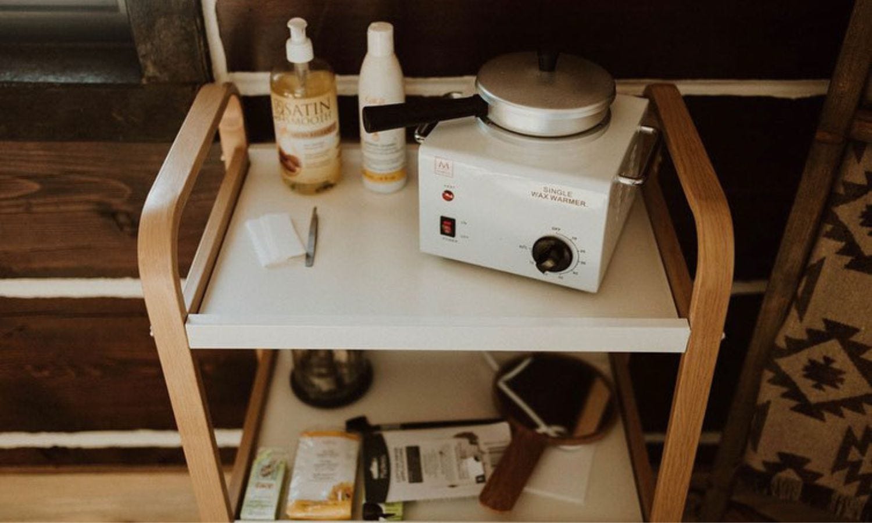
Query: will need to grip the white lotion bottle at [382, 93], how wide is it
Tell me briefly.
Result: About 0.2 feet.
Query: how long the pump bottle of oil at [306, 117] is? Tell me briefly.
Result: Roughly 0.7 feet.
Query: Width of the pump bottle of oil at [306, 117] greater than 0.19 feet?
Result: yes
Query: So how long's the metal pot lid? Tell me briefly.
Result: 0.5 feet, roughly.
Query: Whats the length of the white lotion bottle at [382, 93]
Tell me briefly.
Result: It's 0.6 feet long.
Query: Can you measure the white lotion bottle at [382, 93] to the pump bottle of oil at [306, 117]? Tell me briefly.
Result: Around 0.3 feet.
